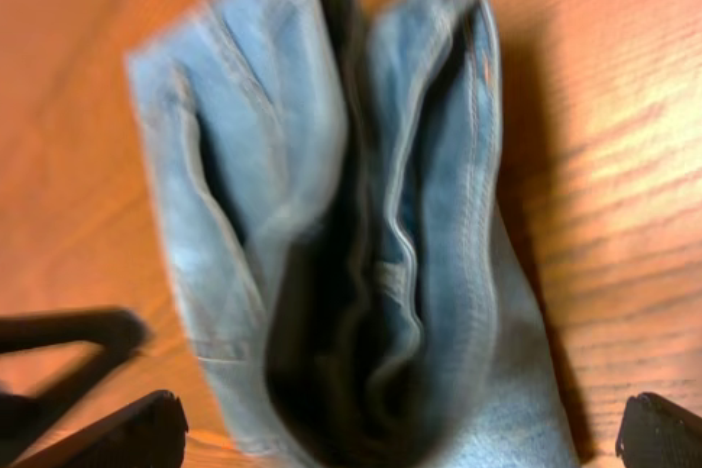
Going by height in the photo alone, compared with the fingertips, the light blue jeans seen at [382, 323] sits higher.
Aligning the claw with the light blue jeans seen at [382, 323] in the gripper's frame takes 0.8 cm to the left and 3.0 cm down.
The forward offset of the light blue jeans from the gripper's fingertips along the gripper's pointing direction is 7.7 cm.
